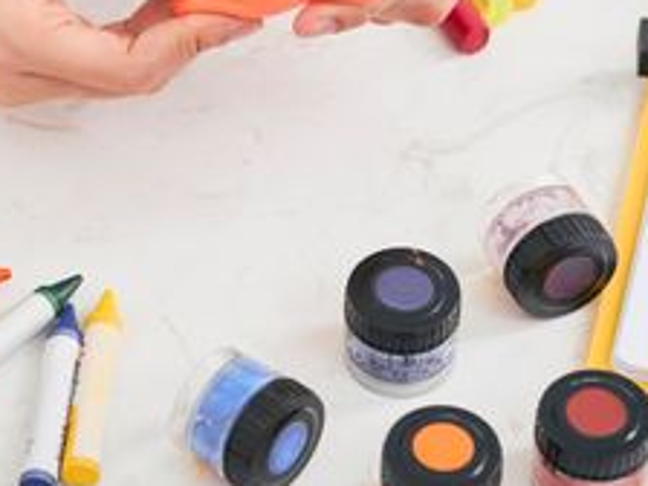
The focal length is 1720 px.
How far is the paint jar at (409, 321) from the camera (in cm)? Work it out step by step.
Opposite edges: (402, 246), (402, 396)
Actual size ≈ 7.3 cm
Size in the image = 396 − 246 = 150 px
Depth = focal length × actual size ÷ size in the image = 1720 × 7.3 ÷ 150 = 83.7 cm
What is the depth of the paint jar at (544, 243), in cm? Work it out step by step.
Opposite edges: (528, 187), (577, 311)
Actual size ≈ 6.8 cm
Size in the image = √((577 − 528)² + (311 − 187)²) = 133 px
Depth = focal length × actual size ÷ size in the image = 1720 × 6.8 ÷ 133 = 87.9 cm
